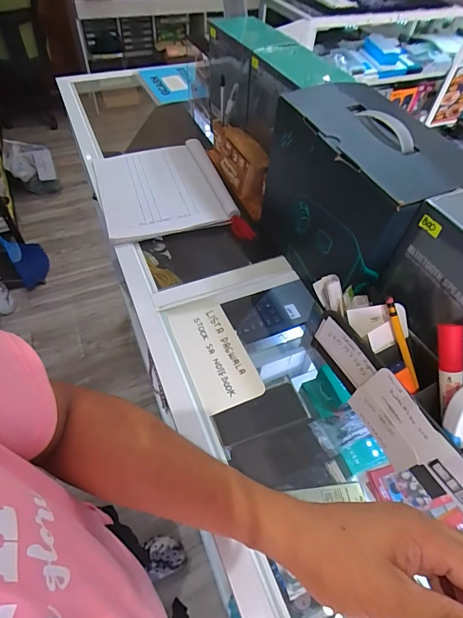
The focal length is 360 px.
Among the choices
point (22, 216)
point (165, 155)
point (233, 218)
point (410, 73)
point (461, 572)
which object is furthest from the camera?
point (22, 216)

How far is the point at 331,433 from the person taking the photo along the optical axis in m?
0.59

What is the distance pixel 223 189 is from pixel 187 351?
328 mm

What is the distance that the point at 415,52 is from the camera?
1.65 metres

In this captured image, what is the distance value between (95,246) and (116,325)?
473 millimetres

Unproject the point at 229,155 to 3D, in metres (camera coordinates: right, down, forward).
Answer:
(-0.004, -0.283, 0.655)

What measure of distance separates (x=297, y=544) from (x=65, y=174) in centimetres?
242.9

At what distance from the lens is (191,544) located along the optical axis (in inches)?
47.62

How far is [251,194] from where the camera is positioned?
0.63 metres

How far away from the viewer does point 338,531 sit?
0.770 ft

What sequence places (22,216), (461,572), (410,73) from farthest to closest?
1. (22,216)
2. (410,73)
3. (461,572)

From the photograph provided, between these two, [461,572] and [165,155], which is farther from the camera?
[165,155]

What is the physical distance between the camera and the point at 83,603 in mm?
223

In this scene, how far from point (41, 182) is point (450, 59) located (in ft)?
7.12

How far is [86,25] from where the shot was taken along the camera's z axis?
1.61 metres

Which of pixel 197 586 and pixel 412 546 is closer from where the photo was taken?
pixel 412 546

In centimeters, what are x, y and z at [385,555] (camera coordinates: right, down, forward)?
(9.5, 15.1, 21.9)

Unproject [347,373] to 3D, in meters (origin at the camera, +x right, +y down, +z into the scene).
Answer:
(0.130, 0.072, 0.399)

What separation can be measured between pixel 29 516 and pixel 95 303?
163.7cm

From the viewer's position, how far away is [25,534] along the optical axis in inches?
8.00

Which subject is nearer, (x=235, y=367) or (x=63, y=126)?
(x=235, y=367)

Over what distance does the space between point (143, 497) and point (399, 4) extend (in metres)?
2.02

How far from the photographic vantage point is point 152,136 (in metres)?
1.15
